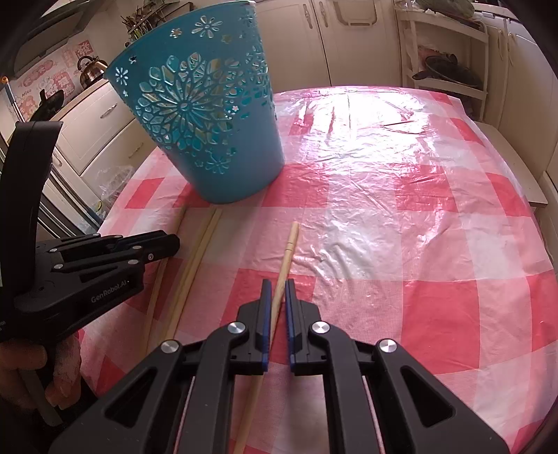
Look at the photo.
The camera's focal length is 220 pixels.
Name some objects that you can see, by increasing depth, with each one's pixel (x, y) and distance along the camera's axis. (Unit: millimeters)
- teal plastic bucket: [198, 82]; 99 mm
- wooden chopstick: [177, 305]; 143 mm
- clear plastic bag: [111, 181]; 844 mm

